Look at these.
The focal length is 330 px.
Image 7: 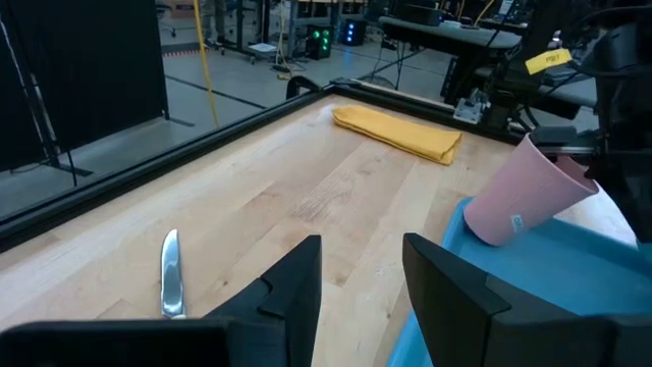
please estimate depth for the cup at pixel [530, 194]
316mm
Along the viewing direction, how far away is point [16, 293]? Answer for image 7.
243mm
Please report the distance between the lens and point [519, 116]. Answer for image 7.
712mm
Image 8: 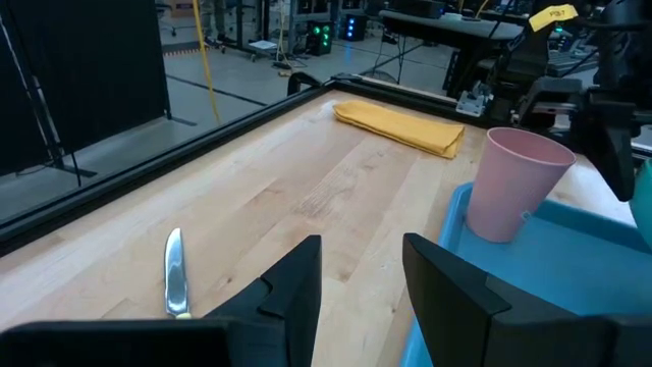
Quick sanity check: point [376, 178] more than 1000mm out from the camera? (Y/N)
N
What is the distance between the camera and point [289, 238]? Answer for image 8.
337mm
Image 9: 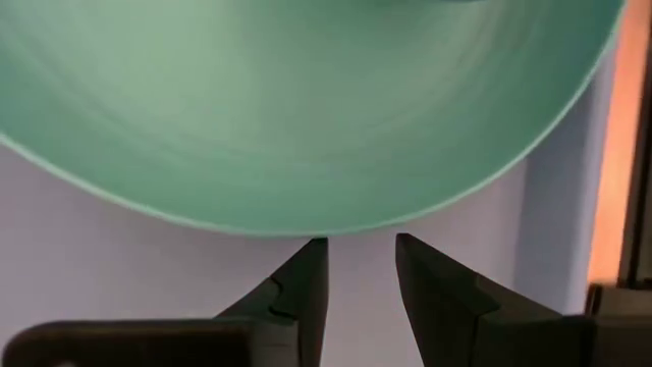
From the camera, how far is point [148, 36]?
118mm
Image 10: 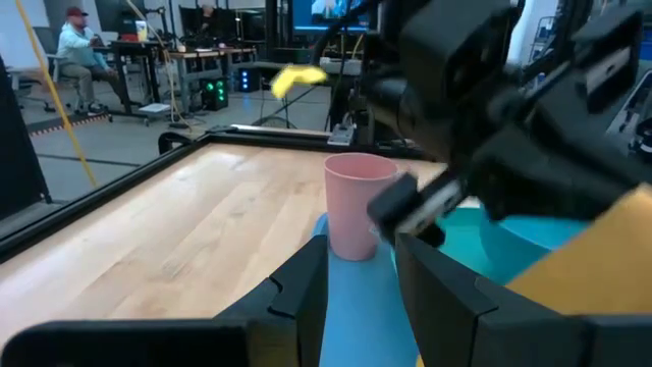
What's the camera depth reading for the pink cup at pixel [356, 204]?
350mm
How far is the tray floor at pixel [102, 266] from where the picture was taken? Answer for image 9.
124mm
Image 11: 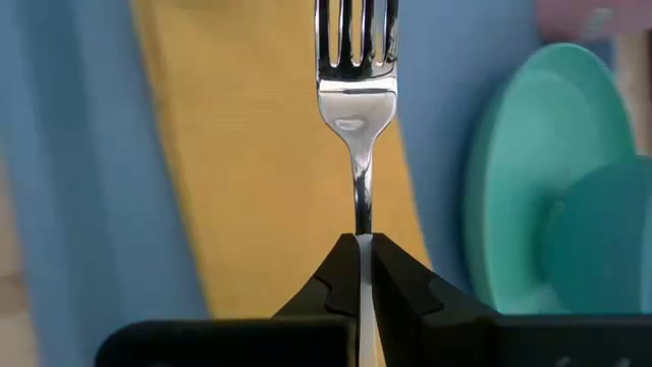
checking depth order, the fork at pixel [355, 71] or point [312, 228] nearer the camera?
the fork at pixel [355, 71]
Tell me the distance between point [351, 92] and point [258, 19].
88mm
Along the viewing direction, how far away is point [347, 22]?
91mm
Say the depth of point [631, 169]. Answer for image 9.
175mm
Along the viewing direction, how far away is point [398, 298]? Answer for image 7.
297mm
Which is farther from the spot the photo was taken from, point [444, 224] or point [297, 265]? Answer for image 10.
point [444, 224]
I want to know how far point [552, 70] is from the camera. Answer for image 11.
268mm
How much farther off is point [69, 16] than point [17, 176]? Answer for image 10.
1134mm
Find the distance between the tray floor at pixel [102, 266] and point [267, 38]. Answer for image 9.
108mm
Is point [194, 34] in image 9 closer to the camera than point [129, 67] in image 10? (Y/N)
Y
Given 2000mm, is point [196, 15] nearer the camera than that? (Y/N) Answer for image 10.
N
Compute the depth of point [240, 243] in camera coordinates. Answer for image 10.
418mm
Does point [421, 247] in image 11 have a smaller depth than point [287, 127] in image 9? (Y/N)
N
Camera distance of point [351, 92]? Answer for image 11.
94mm
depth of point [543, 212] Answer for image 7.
321mm
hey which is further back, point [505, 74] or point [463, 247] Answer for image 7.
point [505, 74]
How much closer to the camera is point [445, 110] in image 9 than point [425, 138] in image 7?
478mm
